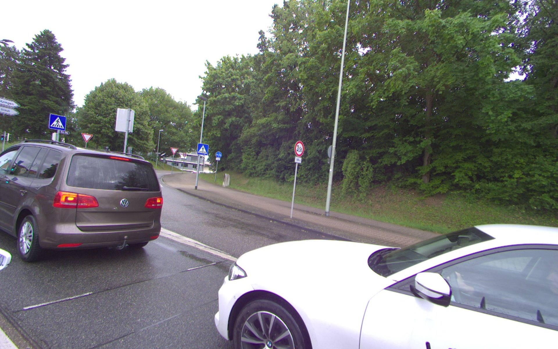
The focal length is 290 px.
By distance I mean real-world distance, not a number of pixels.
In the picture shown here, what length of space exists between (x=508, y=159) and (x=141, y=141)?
180 feet

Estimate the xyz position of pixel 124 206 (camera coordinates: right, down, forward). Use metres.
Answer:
(-2.29, 0.35, 4.22)

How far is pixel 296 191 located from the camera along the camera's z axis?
2082 cm

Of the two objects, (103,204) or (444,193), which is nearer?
(103,204)

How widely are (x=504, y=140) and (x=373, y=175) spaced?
6.68 m

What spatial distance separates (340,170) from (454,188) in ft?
22.1

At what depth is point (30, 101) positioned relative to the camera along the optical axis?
151 ft

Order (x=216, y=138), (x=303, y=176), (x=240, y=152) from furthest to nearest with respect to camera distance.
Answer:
(x=240, y=152) → (x=216, y=138) → (x=303, y=176)

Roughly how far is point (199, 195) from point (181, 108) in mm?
65993

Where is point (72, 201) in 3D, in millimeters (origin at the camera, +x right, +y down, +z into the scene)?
(-2733, 241, 3770)

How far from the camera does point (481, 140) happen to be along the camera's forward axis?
15939 millimetres

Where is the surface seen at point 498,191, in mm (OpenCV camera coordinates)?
(10280, 401, 13521)

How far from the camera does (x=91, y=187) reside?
3.87m

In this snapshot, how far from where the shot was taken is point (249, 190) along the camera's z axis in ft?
81.5

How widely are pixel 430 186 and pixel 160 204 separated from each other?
1477cm

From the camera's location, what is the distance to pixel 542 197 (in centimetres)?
1180

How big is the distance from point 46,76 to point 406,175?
5717cm

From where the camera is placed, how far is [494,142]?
15349 mm

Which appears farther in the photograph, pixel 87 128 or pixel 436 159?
pixel 87 128

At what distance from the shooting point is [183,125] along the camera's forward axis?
3028 inches

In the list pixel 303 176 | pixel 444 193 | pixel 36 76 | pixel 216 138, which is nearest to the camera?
pixel 444 193

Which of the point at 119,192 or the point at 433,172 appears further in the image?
the point at 433,172

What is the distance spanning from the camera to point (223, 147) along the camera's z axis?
108 ft
